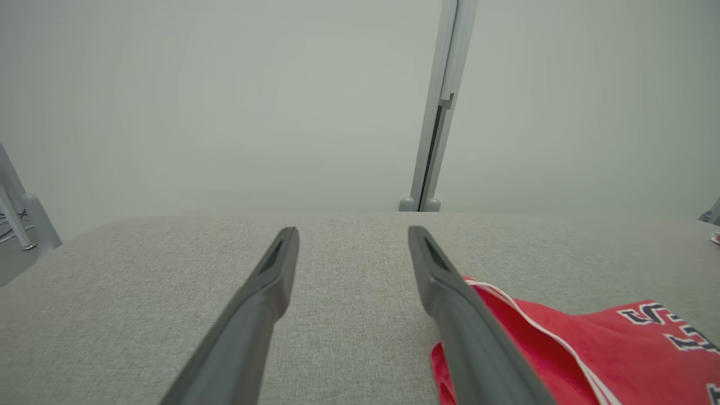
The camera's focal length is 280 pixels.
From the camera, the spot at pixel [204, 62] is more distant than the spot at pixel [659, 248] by 196 mm.
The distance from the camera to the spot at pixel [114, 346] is 192 mm.
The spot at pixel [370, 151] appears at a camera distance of 682 mm.
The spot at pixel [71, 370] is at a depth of 174 mm.
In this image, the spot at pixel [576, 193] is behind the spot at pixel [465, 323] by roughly 718 mm.
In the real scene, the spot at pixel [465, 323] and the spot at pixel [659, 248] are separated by 482 mm, point to point.
